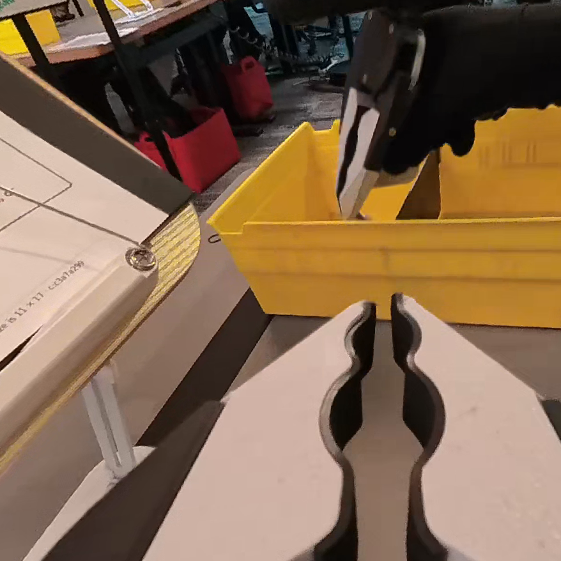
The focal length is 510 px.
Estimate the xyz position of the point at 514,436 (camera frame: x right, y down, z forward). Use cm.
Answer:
(3.9, 2.6, 7.8)

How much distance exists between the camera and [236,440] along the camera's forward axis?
0.087 meters

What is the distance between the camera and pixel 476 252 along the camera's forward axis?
1.143ft

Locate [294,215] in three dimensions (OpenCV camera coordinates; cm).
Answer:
(2.1, -6.3, 54.9)

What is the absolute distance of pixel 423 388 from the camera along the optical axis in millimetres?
94

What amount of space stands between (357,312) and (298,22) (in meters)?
0.286

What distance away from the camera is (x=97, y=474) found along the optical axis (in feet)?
1.259

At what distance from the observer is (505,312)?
0.375 metres

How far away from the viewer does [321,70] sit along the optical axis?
13.619ft

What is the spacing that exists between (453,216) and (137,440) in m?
0.379

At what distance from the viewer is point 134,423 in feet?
1.395

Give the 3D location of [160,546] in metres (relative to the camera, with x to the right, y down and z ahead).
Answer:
(-0.016, 0.036, 0.069)

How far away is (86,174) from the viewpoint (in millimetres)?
277

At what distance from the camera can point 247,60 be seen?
346.0 cm
